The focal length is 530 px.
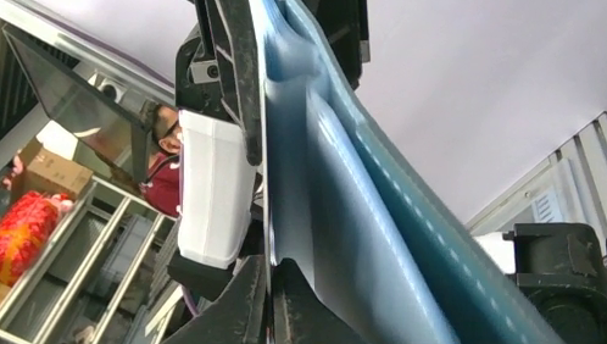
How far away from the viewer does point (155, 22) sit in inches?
27.29

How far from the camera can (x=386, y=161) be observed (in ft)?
0.388

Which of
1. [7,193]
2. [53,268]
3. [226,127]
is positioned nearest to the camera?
[226,127]

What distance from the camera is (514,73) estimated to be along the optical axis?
66.9 centimetres

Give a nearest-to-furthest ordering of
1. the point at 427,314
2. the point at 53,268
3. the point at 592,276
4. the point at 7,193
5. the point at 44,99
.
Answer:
the point at 427,314, the point at 592,276, the point at 44,99, the point at 53,268, the point at 7,193

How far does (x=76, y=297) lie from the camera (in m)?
3.706

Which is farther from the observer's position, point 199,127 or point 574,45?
point 574,45

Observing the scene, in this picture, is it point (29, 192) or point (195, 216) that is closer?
point (195, 216)

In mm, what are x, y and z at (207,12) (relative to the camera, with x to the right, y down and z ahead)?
(-40, -66, 223)

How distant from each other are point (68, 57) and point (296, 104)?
0.698 metres

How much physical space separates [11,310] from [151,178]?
10.443 ft

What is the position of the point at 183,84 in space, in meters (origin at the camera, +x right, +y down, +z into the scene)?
(-0.078, -0.056, 0.343)

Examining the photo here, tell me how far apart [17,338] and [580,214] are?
3596 millimetres

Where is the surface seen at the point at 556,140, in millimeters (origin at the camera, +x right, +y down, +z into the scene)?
(336, -40, 719)

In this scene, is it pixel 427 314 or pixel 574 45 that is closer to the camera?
pixel 427 314

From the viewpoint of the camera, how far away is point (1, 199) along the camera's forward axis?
13.177 ft

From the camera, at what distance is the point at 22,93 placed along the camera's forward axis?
13.849 ft

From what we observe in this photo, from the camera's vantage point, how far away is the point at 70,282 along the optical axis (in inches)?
147.66

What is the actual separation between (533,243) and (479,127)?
0.314 metres

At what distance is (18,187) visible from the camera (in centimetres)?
390.3

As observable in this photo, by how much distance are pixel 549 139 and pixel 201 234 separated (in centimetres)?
50.2

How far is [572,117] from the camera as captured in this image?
695 mm

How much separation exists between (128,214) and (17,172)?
35.22 inches
